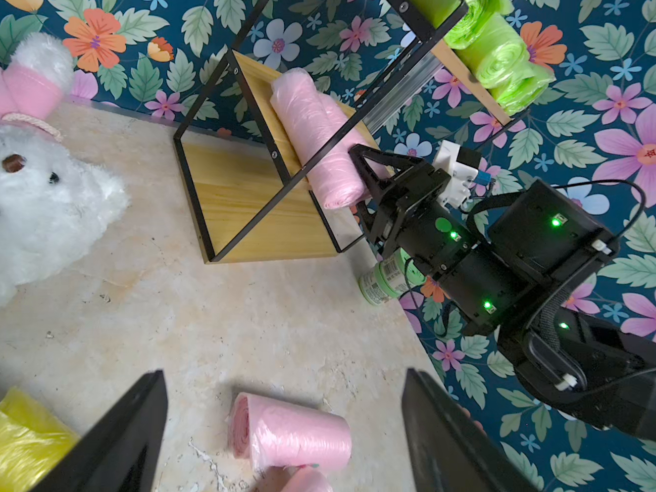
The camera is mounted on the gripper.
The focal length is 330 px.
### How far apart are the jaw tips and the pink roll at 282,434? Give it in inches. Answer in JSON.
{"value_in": 11.1}

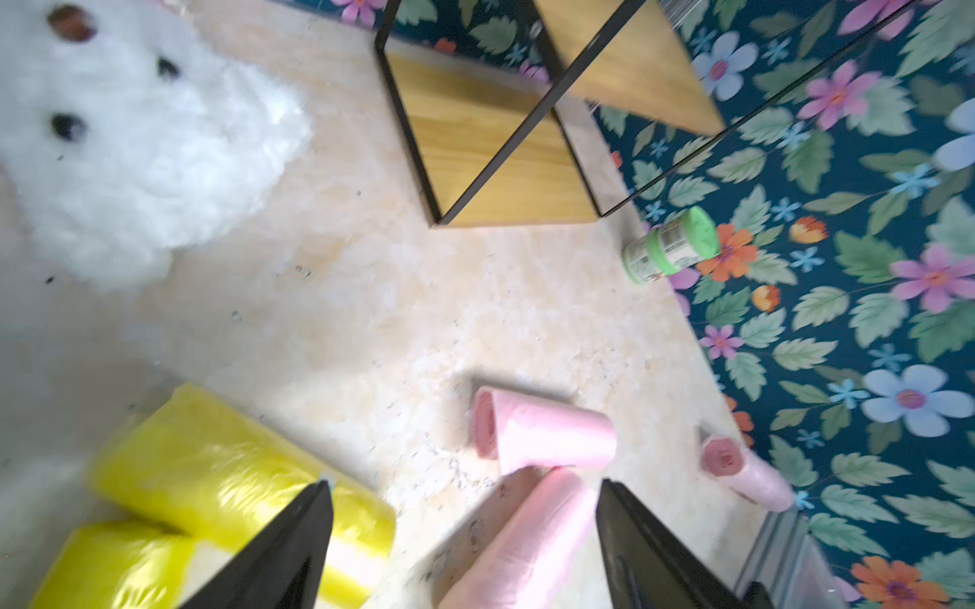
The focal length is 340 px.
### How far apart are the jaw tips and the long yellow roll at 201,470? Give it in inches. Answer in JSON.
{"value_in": 5.4}

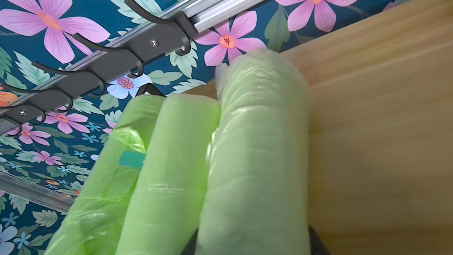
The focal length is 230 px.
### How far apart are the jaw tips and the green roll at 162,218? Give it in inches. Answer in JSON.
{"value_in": 1.6}

